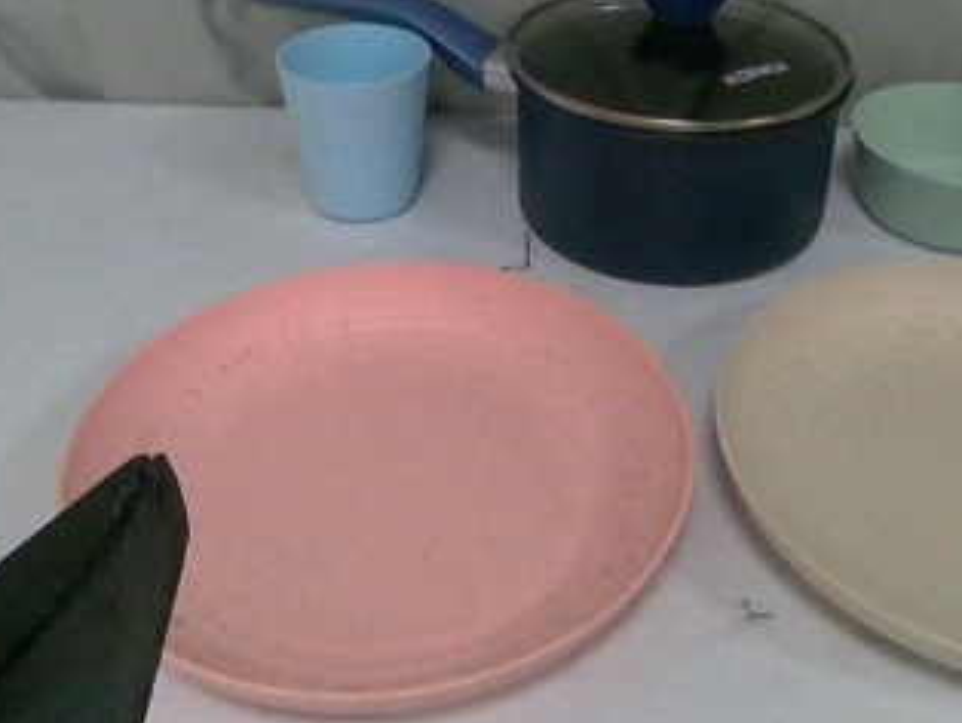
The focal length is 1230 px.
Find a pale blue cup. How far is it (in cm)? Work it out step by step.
Location: (350, 78)
Edges: (353, 22), (353, 219)
Span in the image = 219 - 22 = 197 px
Real span: about 10.2 cm
Depth = focal length * real span / span in the image = 1230 * 10.2 / 197 = 63.7 cm
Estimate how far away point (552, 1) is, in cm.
65.4
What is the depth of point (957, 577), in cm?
42.1
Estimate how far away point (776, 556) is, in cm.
43.6
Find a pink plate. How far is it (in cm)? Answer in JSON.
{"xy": [433, 461], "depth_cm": 46.9}
